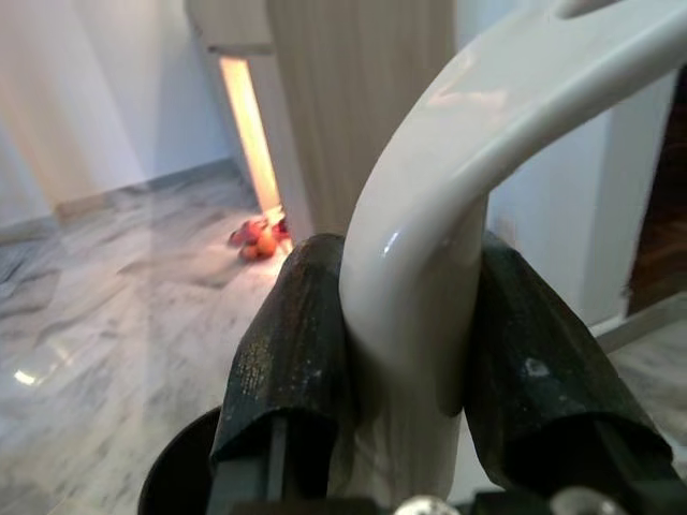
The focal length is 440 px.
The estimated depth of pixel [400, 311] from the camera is 2.4 in.
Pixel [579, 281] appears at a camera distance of 36.3 in.
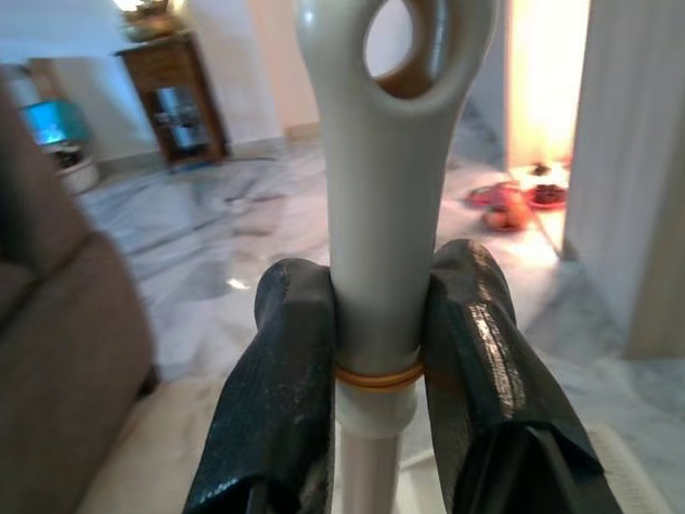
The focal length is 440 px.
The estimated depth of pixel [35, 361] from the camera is 31.4 in.
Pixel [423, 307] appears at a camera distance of 3.5 in.
